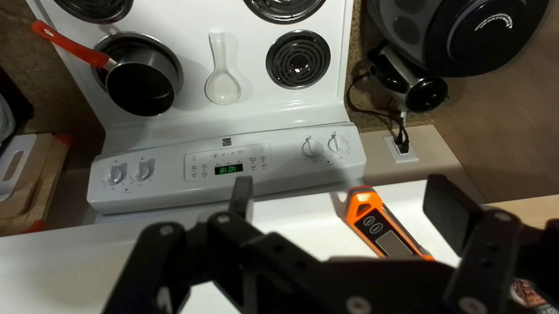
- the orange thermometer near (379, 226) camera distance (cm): 32.0
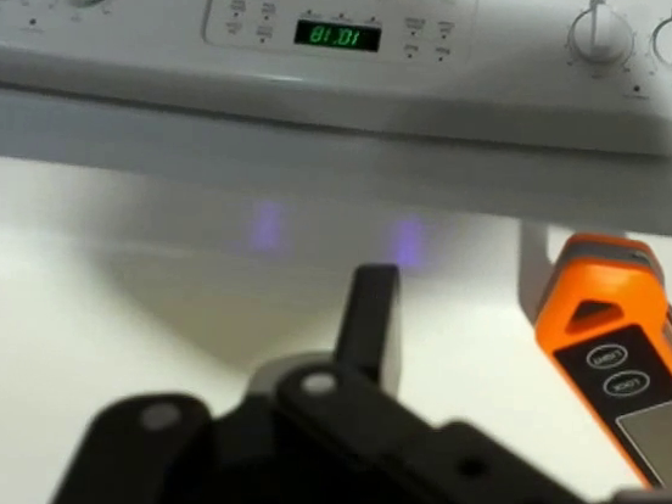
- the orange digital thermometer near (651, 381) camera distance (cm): 25.2
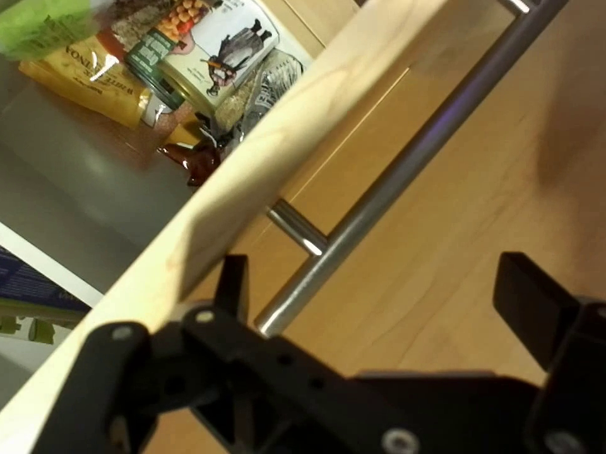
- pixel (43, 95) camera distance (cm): 57.8
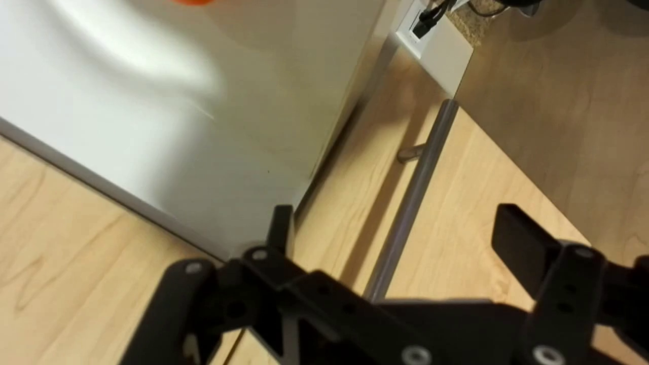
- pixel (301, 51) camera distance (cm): 16.4
